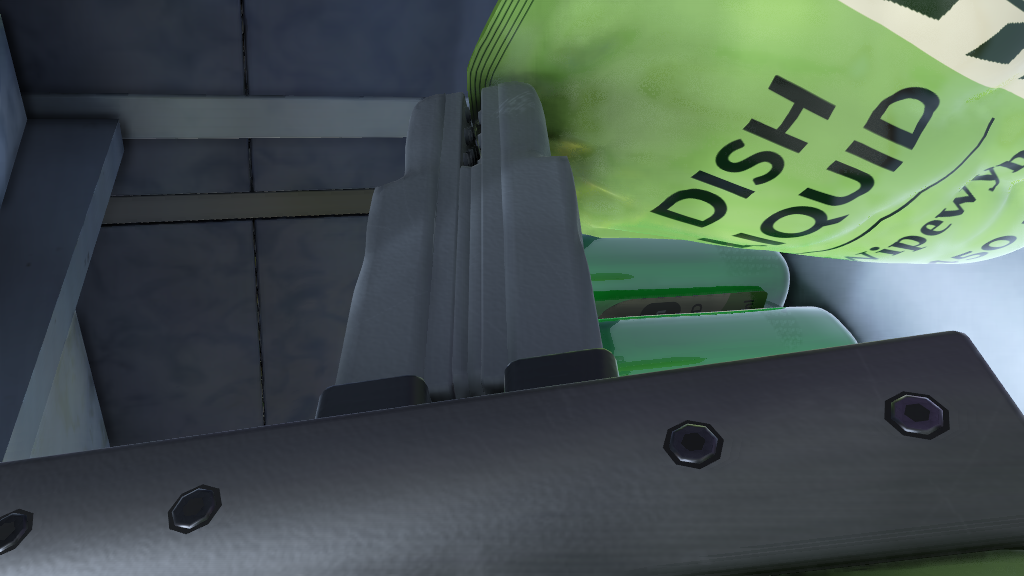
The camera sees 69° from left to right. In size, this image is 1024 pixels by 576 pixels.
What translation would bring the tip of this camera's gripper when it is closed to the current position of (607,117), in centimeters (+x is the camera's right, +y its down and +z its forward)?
(2.5, -0.8, 0.4)

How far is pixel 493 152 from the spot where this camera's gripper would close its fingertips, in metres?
0.03

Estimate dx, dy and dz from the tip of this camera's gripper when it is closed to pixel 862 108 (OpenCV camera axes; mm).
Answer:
(77, -10, 4)

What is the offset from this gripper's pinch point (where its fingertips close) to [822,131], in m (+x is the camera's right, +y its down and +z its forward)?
(0.070, -0.005, 0.006)

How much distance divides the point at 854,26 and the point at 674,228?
0.06 metres

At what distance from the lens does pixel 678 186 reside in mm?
169

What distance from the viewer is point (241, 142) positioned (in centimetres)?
41.1

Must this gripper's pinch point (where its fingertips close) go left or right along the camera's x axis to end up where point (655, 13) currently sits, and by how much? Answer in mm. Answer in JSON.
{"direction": "right", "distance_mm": 31}

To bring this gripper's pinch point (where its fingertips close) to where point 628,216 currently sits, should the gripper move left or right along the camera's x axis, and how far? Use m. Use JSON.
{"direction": "right", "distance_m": 0.033}

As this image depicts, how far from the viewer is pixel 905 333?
29.8 centimetres

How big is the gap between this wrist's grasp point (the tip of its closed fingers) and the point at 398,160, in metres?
0.31

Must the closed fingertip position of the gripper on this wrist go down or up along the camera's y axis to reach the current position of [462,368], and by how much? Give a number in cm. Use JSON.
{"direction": "down", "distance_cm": 3.7}

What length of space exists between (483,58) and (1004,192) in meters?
0.14

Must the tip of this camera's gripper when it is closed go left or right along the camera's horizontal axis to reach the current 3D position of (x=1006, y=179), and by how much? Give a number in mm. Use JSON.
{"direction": "right", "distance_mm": 126}

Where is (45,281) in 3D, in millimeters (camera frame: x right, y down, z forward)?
(-175, -2, 282)

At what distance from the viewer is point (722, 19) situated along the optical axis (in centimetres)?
13.7

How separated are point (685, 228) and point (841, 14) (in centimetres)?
6.2

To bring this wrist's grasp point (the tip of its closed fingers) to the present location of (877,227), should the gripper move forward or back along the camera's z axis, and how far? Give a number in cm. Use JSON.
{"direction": "forward", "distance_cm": 3.9}

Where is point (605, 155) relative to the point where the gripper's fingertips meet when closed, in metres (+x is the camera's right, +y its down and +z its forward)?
(0.025, -0.001, 0.012)

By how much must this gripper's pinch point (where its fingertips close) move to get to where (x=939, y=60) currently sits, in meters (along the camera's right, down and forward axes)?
(0.088, -0.017, -0.006)
